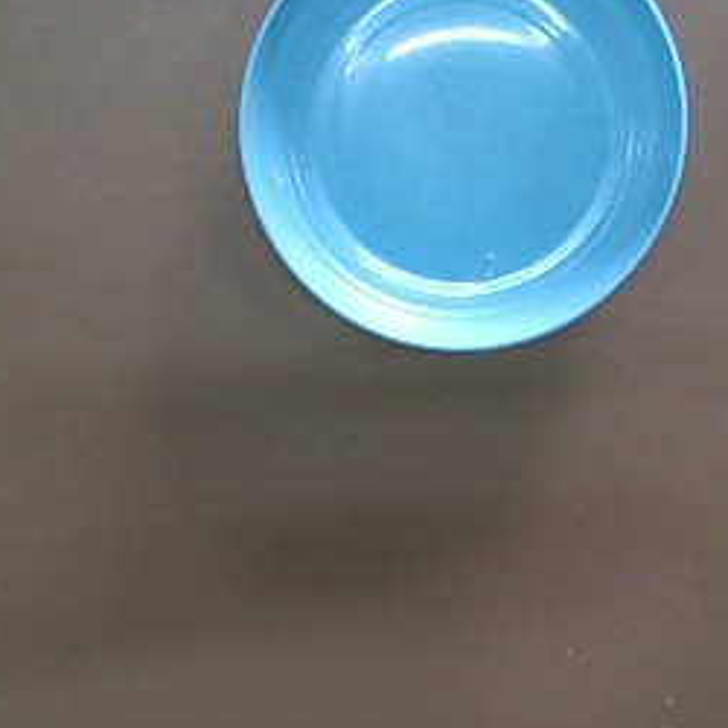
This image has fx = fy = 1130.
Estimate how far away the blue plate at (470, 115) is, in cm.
50.0
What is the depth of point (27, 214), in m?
0.534
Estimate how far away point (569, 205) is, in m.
0.522
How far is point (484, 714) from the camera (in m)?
0.591
